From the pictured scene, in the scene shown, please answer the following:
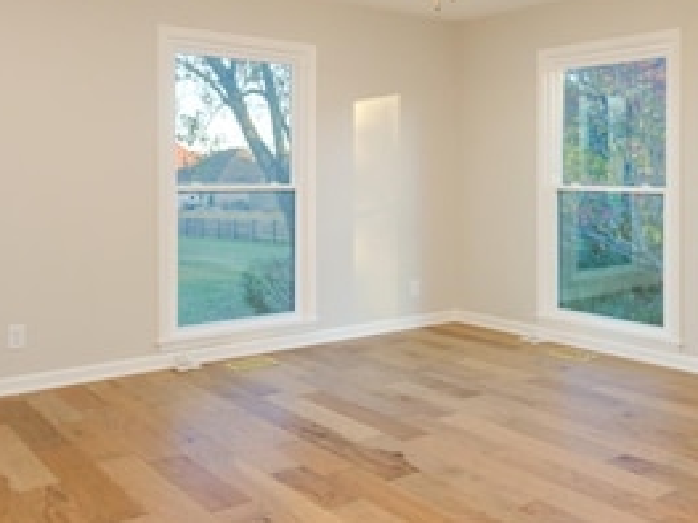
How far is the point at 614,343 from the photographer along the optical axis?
5189 millimetres

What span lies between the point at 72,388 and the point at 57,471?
1.24m

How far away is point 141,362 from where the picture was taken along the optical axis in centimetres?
488

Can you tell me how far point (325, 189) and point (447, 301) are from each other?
1.55 meters

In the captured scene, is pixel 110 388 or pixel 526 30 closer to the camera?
pixel 110 388

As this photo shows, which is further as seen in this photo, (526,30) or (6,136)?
(526,30)

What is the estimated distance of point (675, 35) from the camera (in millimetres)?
4599

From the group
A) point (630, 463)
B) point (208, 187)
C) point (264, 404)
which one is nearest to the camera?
point (630, 463)

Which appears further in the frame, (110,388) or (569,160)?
(569,160)

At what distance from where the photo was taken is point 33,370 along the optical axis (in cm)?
454

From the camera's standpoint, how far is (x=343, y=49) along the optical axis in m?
5.52

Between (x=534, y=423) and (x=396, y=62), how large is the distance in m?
3.09

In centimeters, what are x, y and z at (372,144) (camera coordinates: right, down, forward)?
(19, -90, 579)

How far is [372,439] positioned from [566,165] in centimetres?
284

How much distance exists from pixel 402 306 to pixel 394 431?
7.83 feet

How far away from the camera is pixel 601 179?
528 cm

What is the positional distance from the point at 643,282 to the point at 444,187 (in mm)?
1833

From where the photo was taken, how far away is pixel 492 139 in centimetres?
599

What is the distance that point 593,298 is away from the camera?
5440mm

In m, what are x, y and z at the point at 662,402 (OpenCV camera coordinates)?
(1.69, 0.74, 4.13)

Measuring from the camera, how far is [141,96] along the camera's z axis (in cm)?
473

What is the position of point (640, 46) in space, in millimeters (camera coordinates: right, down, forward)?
(1913, -1407, 4814)

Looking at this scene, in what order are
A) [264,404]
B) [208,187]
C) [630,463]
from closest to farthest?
1. [630,463]
2. [264,404]
3. [208,187]
